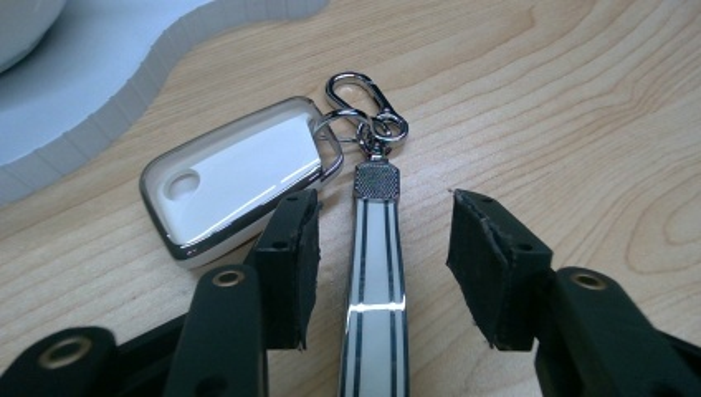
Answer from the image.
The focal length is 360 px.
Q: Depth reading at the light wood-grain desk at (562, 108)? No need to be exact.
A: 16 centimeters
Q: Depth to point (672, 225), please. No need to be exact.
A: 14 centimeters
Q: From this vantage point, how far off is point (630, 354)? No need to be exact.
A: 5 centimeters
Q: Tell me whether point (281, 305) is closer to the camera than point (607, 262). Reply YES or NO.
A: YES
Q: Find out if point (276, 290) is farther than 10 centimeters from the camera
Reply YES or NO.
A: NO
